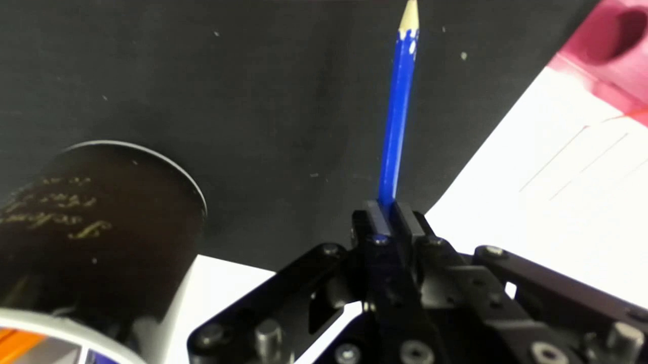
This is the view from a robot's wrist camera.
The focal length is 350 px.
distance camera to the blue pencil @ 397,117 (cm)	14.5
closer one (point 588,198, point 56,42)	point 56,42
depth of point 50,240 (cm)	11.6
straight-line distance point 489,263 to the blue pencil @ 397,117 (cm)	6.6
point 58,21–point 50,240 distance (cm)	8.9
range to point 489,263 (cm)	11.5
distance camera to point 58,21 (cm)	14.0
point 588,198 to point 123,335 dist (cm)	26.3
